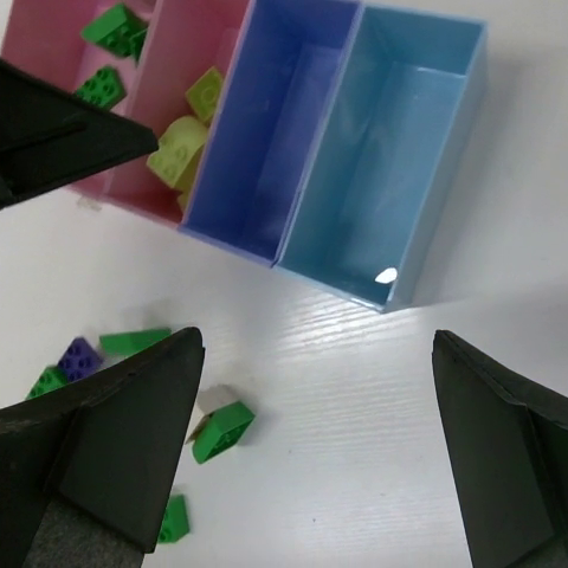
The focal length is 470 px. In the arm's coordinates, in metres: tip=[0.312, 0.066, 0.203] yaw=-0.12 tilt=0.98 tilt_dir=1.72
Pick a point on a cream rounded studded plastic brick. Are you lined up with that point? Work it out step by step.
Cream rounded studded plastic brick: at (174, 162)
Where the gripper would land, going straight down: (425, 322)
Gap right in the picture ≈ -0.167 m
Gap up in the picture ≈ 0.113 m
Picture right, in the arm's axes = (cos(yaw), sin(yaw)) = (cos(-0.12), sin(-0.12)) = (0.993, -0.120)
Picture up, in the arm's axes = (-sin(yaw), cos(yaw)) = (0.120, 0.993)
Move = gap right · picture right + gap up · picture up = -0.167 · (0.993, -0.120) + 0.113 · (0.120, 0.993) = (-0.152, 0.132) m
Goal = tip + move = (0.312, 0.066) + (-0.152, 0.132) = (0.160, 0.198) m
Distance to move = √((-0.152)² + 0.132²) = 0.201 m
Lined up (within 0.02 m)? 0.201 ≥ 0.02, so no
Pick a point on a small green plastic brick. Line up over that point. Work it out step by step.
Small green plastic brick: at (226, 425)
Where the gripper would land, going straight down: (425, 322)
Gap right in the picture ≈ -0.136 m
Gap up in the picture ≈ -0.076 m
Picture right, in the arm's axes = (cos(yaw), sin(yaw)) = (cos(-0.12), sin(-0.12)) = (0.993, -0.120)
Picture up, in the arm's axes = (-sin(yaw), cos(yaw)) = (0.120, 0.993)
Move = gap right · picture right + gap up · picture up = -0.136 · (0.993, -0.120) + (-0.076) · (0.120, 0.993) = (-0.144, -0.059) m
Goal = tip + move = (0.312, 0.066) + (-0.144, -0.059) = (0.168, 0.007) m
Distance to move = √((-0.144)² + (-0.059)²) = 0.156 m
Lined up already (within 0.02 m)? 0.156 ≥ 0.02, so no
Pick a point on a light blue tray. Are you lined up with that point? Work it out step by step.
Light blue tray: at (408, 95)
Where the gripper would land, going straight down: (425, 322)
Gap right in the picture ≈ -0.009 m
Gap up in the picture ≈ 0.159 m
Picture right, in the arm's axes = (cos(yaw), sin(yaw)) = (cos(-0.12), sin(-0.12)) = (0.993, -0.120)
Picture up, in the arm's axes = (-sin(yaw), cos(yaw)) = (0.120, 0.993)
Move = gap right · picture right + gap up · picture up = -0.009 · (0.993, -0.120) + 0.159 · (0.120, 0.993) = (0.010, 0.159) m
Goal = tip + move = (0.312, 0.066) + (0.010, 0.159) = (0.322, 0.225) m
Distance to move = √(0.010² + 0.159²) = 0.159 m
Lined up (within 0.02 m)? 0.159 ≥ 0.02, so no
